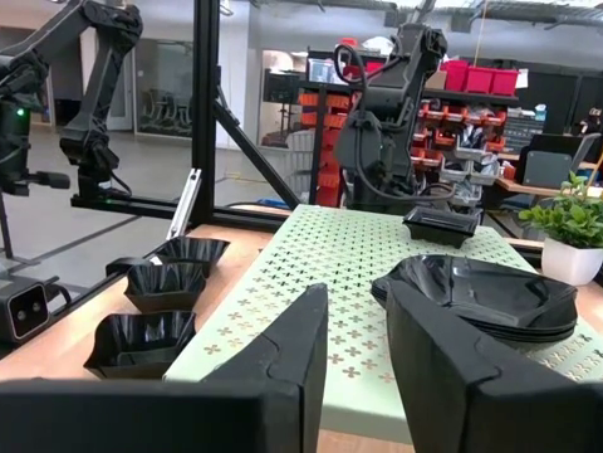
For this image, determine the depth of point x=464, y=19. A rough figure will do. 440cm
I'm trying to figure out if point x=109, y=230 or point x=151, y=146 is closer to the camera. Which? Point x=109, y=230
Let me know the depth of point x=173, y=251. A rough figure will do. 61cm
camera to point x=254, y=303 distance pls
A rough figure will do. 23cm
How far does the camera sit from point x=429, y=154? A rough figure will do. 236cm
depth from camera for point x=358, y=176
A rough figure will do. 59cm
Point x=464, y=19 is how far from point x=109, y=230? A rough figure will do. 419cm
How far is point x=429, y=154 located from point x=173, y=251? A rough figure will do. 204cm
